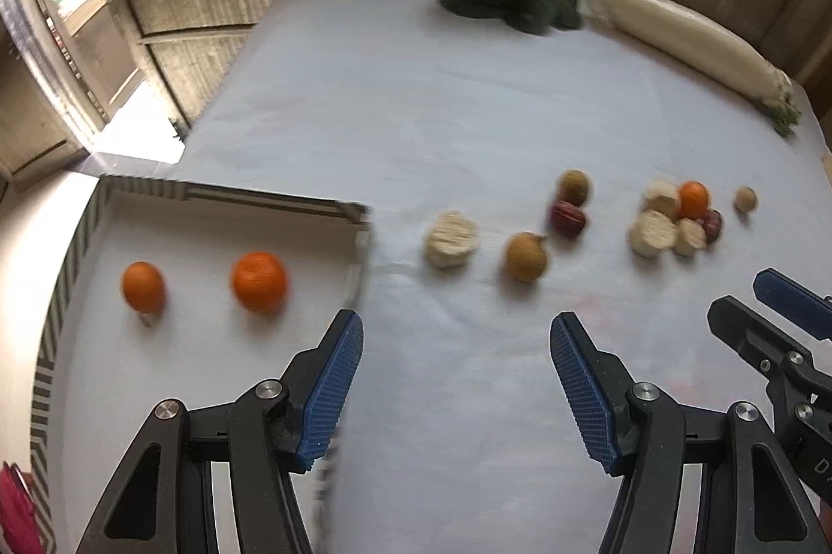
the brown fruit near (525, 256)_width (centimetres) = 2.5
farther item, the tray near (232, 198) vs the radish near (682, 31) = radish
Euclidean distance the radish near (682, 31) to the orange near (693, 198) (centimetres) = 23.9
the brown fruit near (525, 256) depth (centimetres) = 19.8
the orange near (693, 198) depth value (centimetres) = 23.3
